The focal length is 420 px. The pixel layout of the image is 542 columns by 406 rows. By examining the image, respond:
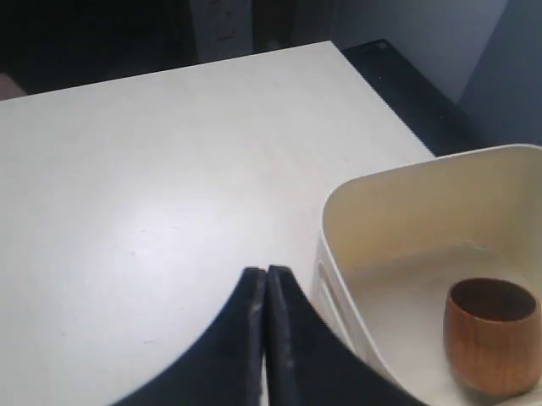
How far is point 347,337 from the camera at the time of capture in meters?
0.284

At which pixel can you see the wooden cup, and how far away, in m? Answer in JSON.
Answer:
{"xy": [491, 339], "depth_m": 0.308}

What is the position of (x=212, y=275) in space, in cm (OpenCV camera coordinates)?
(-5.8, 9.1, 42.4)

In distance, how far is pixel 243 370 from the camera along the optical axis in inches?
2.68

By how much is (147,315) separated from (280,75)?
15.98 inches

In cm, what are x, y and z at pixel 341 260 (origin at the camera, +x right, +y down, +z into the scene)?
(7.1, 7.4, 41.1)

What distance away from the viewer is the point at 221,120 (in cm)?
57.3

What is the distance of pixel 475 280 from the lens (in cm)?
35.3

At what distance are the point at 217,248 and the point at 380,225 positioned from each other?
0.560ft

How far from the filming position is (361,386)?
6.4 centimetres

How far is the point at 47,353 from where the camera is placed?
0.369m

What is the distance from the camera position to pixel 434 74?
0.939 meters

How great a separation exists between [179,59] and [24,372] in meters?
0.846

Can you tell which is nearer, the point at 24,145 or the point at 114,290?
the point at 114,290

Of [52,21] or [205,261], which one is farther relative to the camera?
[52,21]

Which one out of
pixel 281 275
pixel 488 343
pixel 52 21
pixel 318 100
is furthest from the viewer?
pixel 52 21

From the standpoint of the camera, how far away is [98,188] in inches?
19.22

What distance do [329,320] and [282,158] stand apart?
0.254 metres
